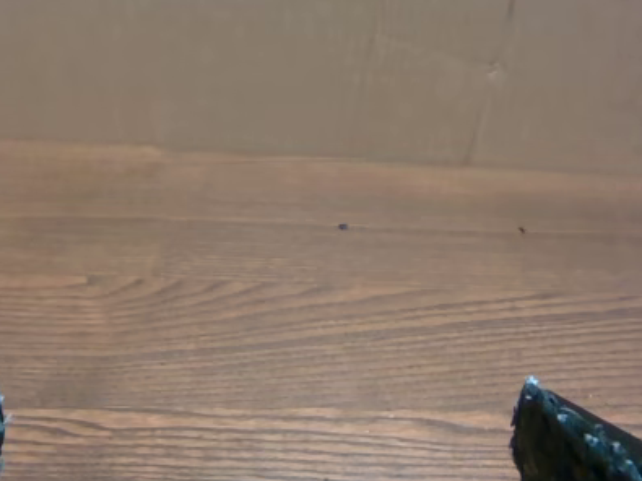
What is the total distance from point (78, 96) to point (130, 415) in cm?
40.5

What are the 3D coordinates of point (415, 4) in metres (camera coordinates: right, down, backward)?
(0.099, -0.251, -0.563)

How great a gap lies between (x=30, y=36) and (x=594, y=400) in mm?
592

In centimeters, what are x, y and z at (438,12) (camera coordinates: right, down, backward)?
(12.4, -24.5, -57.2)

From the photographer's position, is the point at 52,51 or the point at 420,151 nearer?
the point at 52,51

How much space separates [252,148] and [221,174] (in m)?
0.08

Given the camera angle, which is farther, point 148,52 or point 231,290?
point 148,52

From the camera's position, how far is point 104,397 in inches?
11.49

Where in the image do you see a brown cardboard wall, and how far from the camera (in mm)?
[231, 28], 546 mm

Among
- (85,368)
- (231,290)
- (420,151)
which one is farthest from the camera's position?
(420,151)

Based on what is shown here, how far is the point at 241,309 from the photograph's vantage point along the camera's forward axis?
374mm

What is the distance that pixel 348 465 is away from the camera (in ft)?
0.93

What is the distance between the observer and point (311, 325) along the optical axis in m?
0.37

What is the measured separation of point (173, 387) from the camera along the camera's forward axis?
0.31 meters

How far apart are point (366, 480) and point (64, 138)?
496 mm

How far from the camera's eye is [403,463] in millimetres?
289

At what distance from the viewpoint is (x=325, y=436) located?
0.972 feet

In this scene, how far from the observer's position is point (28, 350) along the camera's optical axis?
0.31 meters
